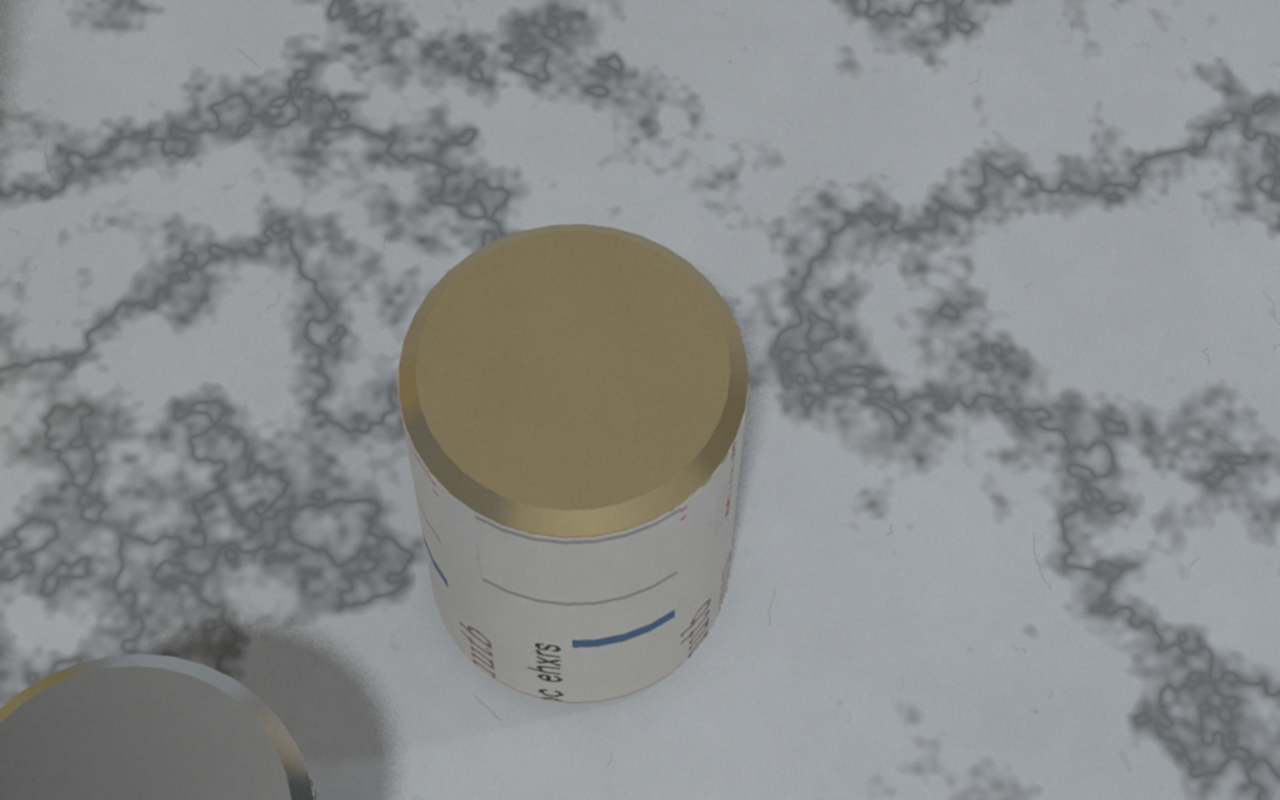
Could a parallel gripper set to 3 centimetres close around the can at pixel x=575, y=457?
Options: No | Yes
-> No
